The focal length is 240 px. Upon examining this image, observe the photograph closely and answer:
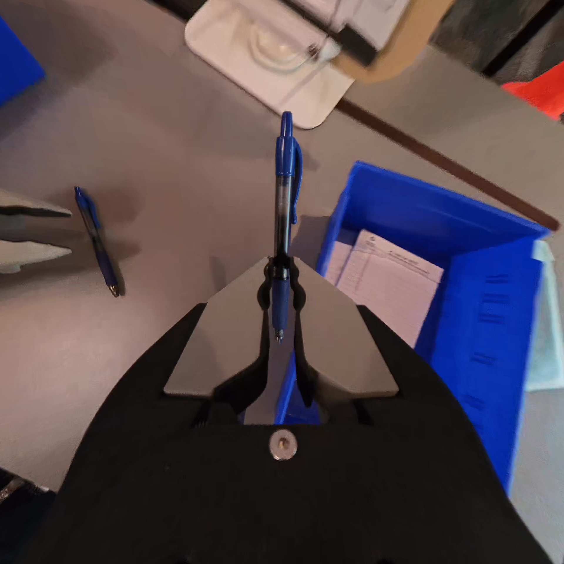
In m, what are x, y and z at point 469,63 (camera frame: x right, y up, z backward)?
(1.021, 1.192, -1.288)

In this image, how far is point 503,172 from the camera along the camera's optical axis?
359 millimetres

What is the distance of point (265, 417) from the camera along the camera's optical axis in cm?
29.0

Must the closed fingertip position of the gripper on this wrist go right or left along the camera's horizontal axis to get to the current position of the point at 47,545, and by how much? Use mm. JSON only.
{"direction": "left", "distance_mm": 39}

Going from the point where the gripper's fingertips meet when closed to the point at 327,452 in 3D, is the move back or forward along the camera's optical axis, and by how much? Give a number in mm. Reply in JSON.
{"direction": "back", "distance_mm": 104}

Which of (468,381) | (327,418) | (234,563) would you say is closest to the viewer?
(234,563)

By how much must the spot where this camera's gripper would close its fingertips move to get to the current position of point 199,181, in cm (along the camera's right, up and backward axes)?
(-10.8, 11.6, -15.7)

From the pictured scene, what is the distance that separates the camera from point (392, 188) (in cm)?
24.1

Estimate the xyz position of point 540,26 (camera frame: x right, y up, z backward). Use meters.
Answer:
(0.437, 0.431, -0.400)

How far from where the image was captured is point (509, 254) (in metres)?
0.263

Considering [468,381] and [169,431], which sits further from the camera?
[468,381]

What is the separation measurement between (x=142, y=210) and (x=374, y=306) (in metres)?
0.321

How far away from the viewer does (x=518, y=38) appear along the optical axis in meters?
0.426

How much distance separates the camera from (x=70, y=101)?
0.988 ft

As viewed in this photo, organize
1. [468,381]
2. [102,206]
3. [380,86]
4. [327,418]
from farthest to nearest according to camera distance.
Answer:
[380,86] → [102,206] → [468,381] → [327,418]

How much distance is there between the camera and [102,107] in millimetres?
305

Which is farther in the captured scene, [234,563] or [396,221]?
[396,221]

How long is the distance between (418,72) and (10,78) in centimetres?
53.8

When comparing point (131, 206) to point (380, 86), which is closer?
point (131, 206)

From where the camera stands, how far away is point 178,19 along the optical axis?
328mm

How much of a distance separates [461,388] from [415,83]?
0.429m

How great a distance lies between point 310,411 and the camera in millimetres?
295

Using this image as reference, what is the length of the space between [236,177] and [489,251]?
0.329 m

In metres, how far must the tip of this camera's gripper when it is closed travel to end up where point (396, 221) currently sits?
0.206

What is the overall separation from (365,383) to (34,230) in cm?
39.6

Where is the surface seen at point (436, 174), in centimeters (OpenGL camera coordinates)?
(22.7, 15.8, -34.7)

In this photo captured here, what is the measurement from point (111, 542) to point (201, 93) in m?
0.418
